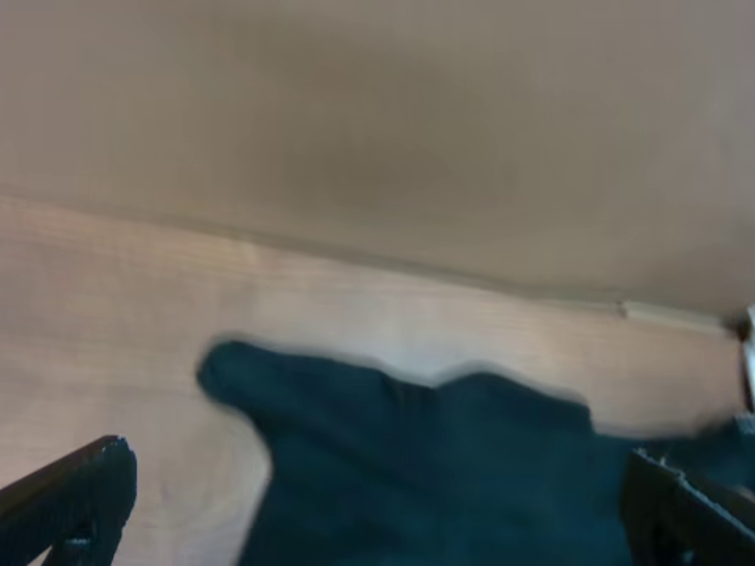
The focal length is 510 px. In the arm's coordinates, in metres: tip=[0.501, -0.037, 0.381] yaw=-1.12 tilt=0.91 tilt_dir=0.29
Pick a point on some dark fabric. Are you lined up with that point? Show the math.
Dark fabric: pixel (461, 472)
Where the gripper would land if it went straight down: (288, 511)
Offset right in the image ≈ 0.153 m
Offset up in the image ≈ 0.035 m
Image right, in the arm's axes = (cos(yaw), sin(yaw)) = (cos(-1.12), sin(-1.12)) = (0.436, -0.900)
Image up, in the arm's axes = (-sin(yaw), cos(yaw)) = (0.900, 0.436)
Move = offset right × image right + offset up × image up = 0.153 × (0.436, -0.900) + 0.035 × (0.900, 0.436) = (0.098, -0.122) m
Goal = tip + move = (0.501, -0.037) + (0.098, -0.122) = (0.599, -0.159) m
Distance to move = √(0.098² + (-0.122)²) = 0.156 m
Lined up (within 0.02 m)? 0.156 ≥ 0.02, so no
